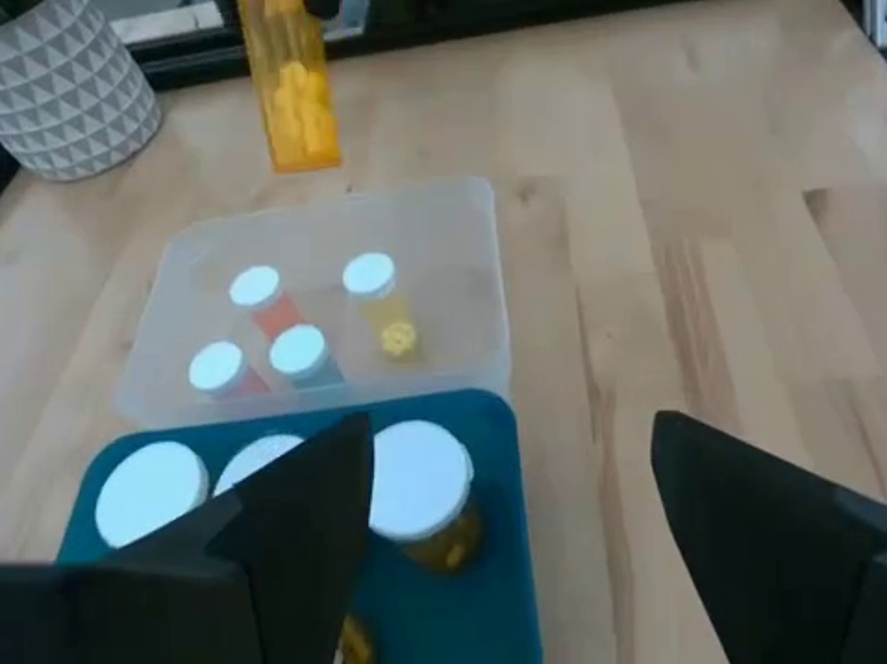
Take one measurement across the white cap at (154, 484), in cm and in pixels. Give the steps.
Real size ≈ 4.5 cm
Endpoints: (95, 520), (199, 459)
Apparent size = sqrt((199 - 95)^2 + (520 - 459)^2) = 121 px
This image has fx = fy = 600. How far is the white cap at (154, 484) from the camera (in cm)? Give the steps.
Depth = focal length * real size / apparent size = 600 * 4.5 / 121 = 22.3 cm
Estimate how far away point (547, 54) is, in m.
0.498
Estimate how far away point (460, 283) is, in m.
0.365
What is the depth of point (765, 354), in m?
0.300
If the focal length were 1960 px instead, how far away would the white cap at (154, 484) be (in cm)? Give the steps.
Depth = focal length * real size / apparent size = 1960 * 4.5 / 121 = 72.9 cm
